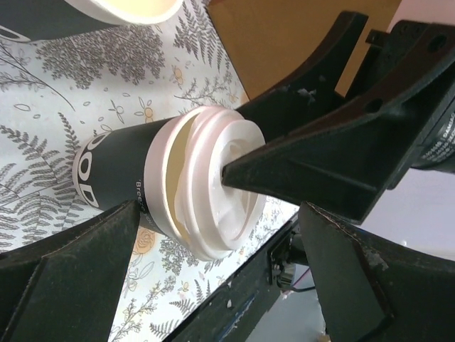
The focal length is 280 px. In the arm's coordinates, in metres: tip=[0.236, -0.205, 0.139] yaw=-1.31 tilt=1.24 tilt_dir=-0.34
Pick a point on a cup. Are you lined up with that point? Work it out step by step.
Cup: pixel (165, 164)
Where the gripper would land, going straight down: (219, 207)
Offset right in the image ≈ -0.027 m
Offset up in the image ≈ 0.023 m
Image right, in the arm's axes = (cos(yaw), sin(yaw)) = (cos(-1.31), sin(-1.31)) = (0.258, -0.966)
Image up, in the arm's axes = (-sin(yaw), cos(yaw)) = (0.966, 0.258)
Move = offset right * image right + offset up * image up = -0.027 * (0.258, -0.966) + 0.023 * (0.966, 0.258) = (0.015, 0.032) m
New position = tip + move = (0.236, -0.205) + (0.015, 0.032) = (0.251, -0.173) m
Length of the move = sqrt(0.015^2 + 0.032^2) = 0.035 m
Lined up (within 0.02 m)? 0.035 >= 0.02, so no
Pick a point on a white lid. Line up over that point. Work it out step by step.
White lid: pixel (218, 215)
Where the gripper would land, going straight down: (219, 207)
Offset right in the image ≈ -0.001 m
Offset up in the image ≈ -0.004 m
Image right, in the arm's axes = (cos(yaw), sin(yaw)) = (cos(-1.31), sin(-1.31)) = (0.258, -0.966)
Image up, in the arm's axes = (-sin(yaw), cos(yaw)) = (0.966, 0.258)
Move = offset right * image right + offset up * image up = -0.001 * (0.258, -0.966) + (-0.004) * (0.966, 0.258) = (-0.004, 0.000) m
New position = tip + move = (0.236, -0.205) + (-0.004, 0.000) = (0.232, -0.205) m
Length of the move = sqrt((-0.004)^2 + 0.000^2) = 0.004 m
Lined up to begin with (within 0.02 m)? 0.004 < 0.02, so yes
